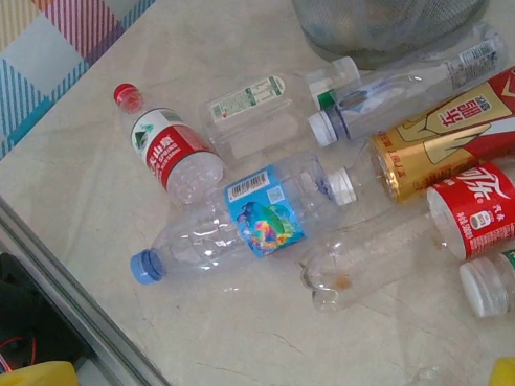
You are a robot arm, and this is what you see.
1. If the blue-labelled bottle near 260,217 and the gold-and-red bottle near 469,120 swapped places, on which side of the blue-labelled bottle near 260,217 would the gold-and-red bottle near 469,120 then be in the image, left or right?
left
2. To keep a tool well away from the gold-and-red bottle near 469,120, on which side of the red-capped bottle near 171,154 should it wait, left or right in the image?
left
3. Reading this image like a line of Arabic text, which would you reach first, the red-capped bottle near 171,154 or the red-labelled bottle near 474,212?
the red-labelled bottle
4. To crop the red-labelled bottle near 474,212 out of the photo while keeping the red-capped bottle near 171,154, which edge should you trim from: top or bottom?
bottom
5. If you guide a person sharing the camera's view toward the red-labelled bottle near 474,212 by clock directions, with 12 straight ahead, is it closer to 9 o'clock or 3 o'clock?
3 o'clock
